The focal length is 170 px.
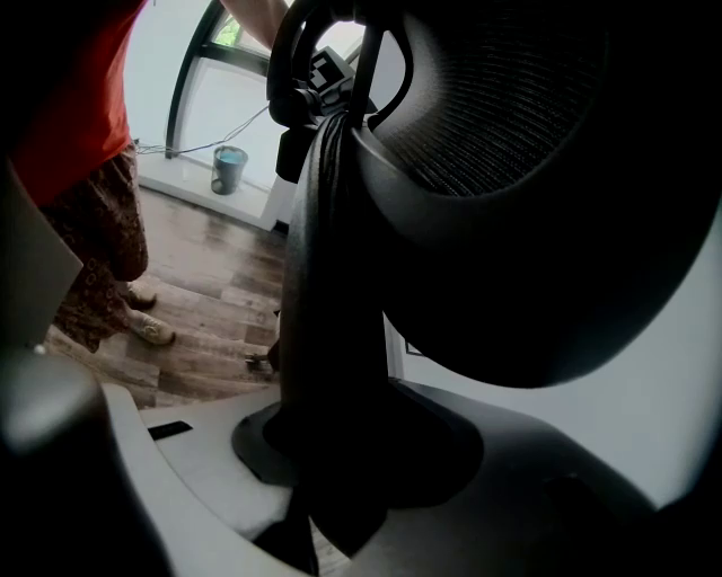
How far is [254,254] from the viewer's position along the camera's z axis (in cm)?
103.0

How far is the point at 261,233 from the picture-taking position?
44.57 inches

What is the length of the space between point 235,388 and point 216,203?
1.170 metres

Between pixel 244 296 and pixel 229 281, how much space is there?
0.428ft

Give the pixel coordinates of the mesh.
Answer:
[508,101]

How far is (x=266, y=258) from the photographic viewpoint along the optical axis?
3.551 ft

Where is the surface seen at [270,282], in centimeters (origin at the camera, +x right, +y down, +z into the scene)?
(-59.5, -4.0, 103.1)

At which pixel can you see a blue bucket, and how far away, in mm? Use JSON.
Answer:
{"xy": [229, 169], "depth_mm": 807}

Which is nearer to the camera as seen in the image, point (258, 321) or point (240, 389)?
point (240, 389)

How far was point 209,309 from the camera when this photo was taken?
28.05 inches

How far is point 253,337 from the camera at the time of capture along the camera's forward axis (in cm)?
81.8

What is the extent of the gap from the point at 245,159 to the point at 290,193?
0.429 meters

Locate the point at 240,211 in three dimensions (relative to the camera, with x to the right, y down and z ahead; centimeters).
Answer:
(-85.5, -54.8, 99.9)

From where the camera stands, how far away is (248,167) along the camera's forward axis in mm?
976

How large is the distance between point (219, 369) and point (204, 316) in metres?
0.279

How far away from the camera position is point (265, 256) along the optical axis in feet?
3.559

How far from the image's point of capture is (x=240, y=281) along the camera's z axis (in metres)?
0.898
